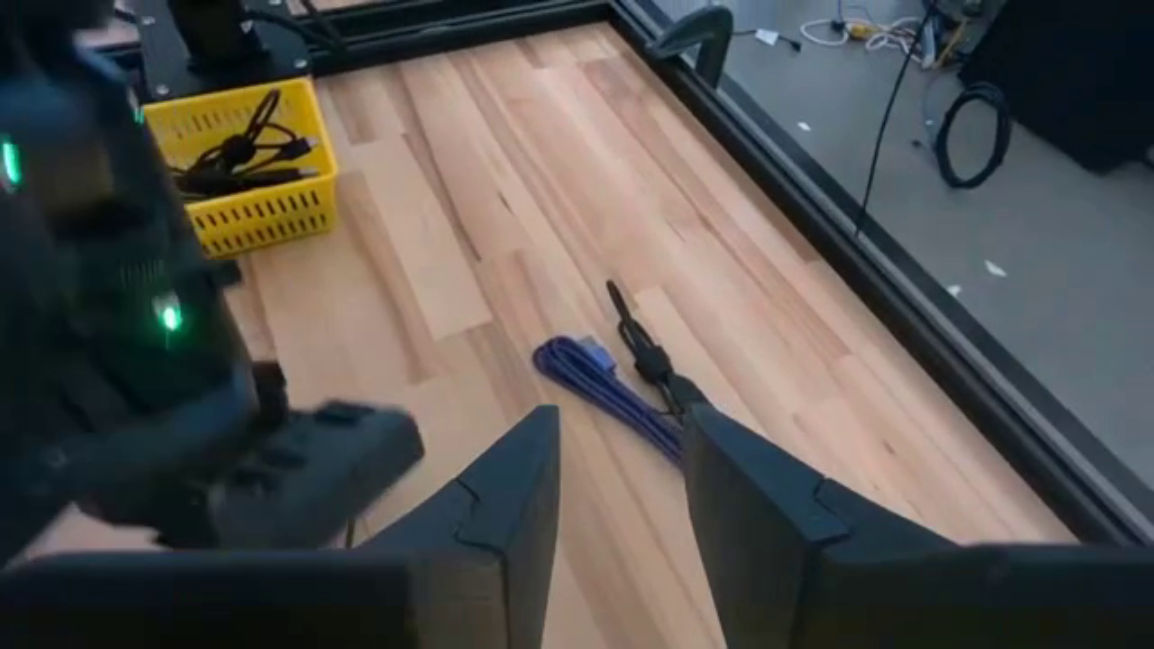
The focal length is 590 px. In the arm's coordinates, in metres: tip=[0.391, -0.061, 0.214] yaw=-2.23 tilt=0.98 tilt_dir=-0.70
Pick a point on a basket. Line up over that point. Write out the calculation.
Basket: at (242, 222)
Going straight down, the gripper lands at: (566, 627)
Gap right in the image ≈ -0.217 m
Gap up in the image ≈ 0.229 m
Image right, in the arm's axes = (cos(yaw), sin(yaw)) = (cos(-2.23), sin(-2.23)) = (-0.612, -0.790)
Image up, in the arm's axes = (-sin(yaw), cos(yaw)) = (0.790, -0.612)
Move = gap right × image right + gap up × image up = -0.217 × (-0.612, -0.790) + 0.229 × (0.790, -0.612) = (0.314, 0.031) m
New position = tip + move = (0.391, -0.061) + (0.314, 0.031) = (0.705, -0.030) m
Distance to move = √(0.314² + 0.031²) = 0.316 m
Already lined up (within 0.02 m)? 0.316 ≥ 0.02, so no
